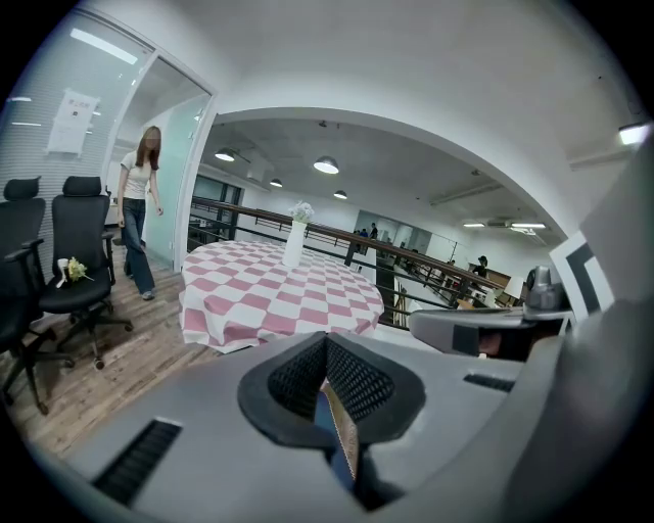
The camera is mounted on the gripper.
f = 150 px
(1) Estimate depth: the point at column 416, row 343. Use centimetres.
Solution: Roughly 141.4 cm.
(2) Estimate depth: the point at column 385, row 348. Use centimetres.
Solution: Roughly 7.9 cm.
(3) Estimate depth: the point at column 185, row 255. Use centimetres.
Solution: Roughly 166.0 cm.
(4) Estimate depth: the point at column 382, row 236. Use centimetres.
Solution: Roughly 665.3 cm.
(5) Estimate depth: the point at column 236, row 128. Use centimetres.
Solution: Roughly 326.7 cm.
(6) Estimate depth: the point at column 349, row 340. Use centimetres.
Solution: Roughly 9.3 cm.
